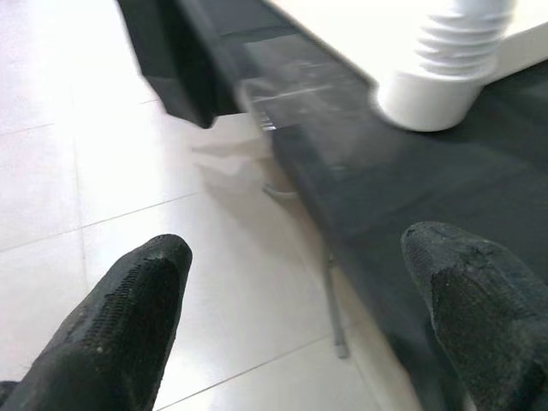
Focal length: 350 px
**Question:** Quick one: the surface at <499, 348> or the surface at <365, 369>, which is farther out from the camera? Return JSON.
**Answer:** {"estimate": "surface at <365, 369>"}

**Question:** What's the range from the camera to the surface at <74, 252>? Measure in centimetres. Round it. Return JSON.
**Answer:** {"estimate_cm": 97}

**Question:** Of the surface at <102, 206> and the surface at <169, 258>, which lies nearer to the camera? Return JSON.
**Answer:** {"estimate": "surface at <169, 258>"}

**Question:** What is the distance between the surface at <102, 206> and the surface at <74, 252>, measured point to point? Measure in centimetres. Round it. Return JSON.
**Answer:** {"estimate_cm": 15}

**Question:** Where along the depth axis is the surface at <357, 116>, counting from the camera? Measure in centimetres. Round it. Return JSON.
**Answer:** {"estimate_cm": 27}

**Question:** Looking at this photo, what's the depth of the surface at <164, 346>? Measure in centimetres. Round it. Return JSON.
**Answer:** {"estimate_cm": 8}

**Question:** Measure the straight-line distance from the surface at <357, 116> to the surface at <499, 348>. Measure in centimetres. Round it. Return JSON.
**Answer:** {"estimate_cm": 22}

